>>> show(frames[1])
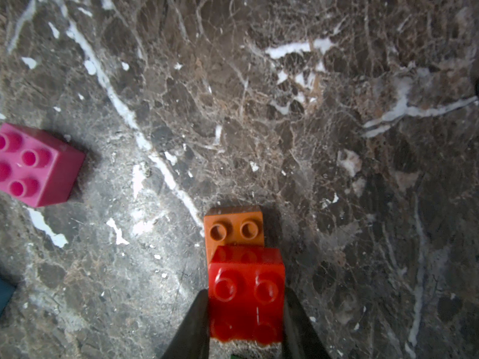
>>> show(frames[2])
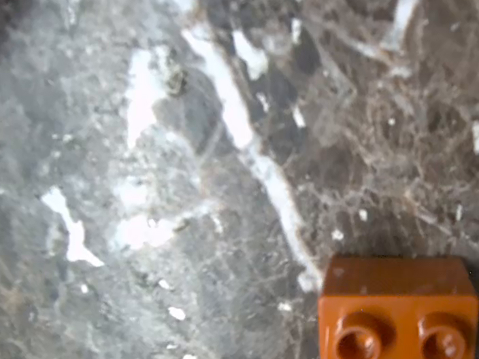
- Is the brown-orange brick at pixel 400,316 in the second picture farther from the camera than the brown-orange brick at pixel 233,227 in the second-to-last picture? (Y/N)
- N.
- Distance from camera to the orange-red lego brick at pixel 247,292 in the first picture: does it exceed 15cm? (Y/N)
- N.
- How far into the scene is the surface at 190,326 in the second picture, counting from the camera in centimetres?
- 11.9cm.
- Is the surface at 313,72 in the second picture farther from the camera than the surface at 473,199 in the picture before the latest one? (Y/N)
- N.
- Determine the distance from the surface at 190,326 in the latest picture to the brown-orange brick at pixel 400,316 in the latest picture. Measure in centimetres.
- 5.6cm.
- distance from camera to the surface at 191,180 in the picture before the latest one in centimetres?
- 12.5cm.
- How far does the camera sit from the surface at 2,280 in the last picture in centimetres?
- 12.9cm.
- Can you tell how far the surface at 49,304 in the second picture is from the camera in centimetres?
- 12.7cm.
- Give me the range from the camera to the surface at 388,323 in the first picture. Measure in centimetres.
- 12.9cm.
